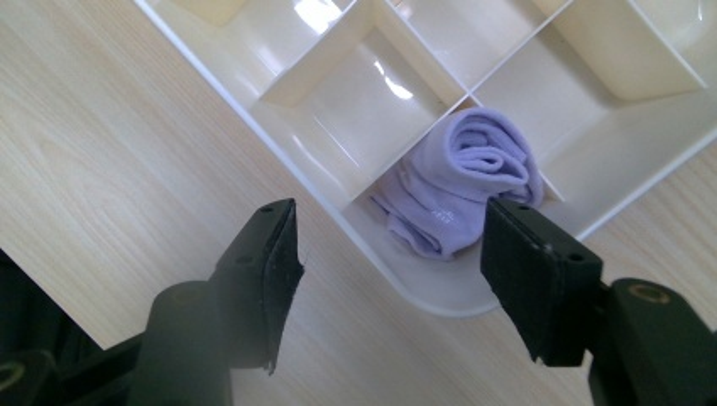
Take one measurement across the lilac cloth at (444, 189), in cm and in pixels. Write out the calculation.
True size ≈ 7.0 cm
Opposite edges: (388, 225), (525, 140)
Size in the image = √((525 − 388)² + (225 − 140)²) = 161 px
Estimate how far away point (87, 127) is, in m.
0.21
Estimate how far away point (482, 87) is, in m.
0.19
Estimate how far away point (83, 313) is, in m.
0.23
